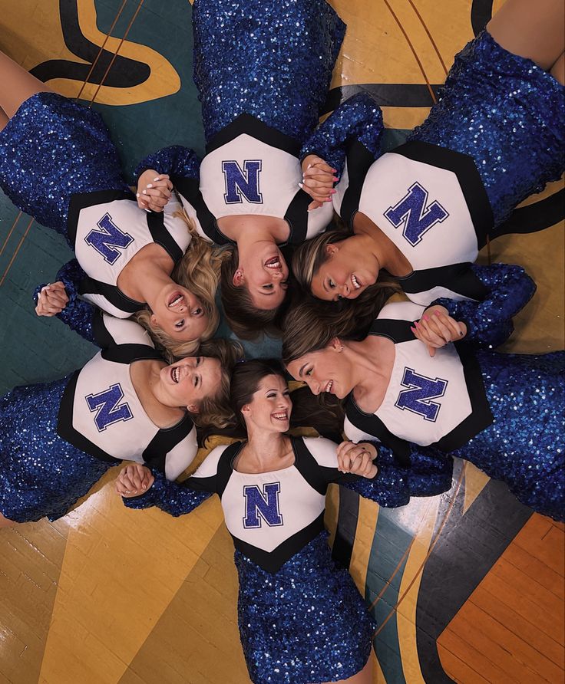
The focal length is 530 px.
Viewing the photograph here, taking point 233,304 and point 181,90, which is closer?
point 233,304

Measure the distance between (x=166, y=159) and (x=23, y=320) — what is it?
1110mm

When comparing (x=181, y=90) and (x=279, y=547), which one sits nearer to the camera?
(x=279, y=547)

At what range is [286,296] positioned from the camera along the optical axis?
201 cm

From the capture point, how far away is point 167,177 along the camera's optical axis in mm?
1952

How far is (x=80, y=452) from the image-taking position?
2146mm

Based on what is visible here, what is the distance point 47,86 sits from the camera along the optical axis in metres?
2.44

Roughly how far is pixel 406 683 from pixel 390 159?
208 cm

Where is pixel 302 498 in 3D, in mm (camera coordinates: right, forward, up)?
(80, 2062, -615)

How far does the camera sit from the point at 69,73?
2543 millimetres

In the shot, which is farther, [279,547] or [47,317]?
[47,317]

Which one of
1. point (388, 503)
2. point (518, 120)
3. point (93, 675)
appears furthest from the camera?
point (93, 675)

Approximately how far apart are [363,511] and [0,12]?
2.97 metres

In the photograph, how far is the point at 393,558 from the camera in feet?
7.30

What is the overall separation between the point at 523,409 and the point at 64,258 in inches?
83.1

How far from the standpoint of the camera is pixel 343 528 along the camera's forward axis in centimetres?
229

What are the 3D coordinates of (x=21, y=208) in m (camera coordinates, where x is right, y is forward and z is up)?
(-1.13, 2.28, 0.58)

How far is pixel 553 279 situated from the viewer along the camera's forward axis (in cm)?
212

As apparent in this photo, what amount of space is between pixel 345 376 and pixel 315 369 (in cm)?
11

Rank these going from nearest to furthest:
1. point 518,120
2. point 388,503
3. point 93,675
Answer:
point 518,120 → point 388,503 → point 93,675

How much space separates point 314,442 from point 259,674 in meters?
0.91

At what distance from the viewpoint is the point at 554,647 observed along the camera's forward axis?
2.06m

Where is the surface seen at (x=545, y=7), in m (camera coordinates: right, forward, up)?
(0.80, 1.61, 1.02)
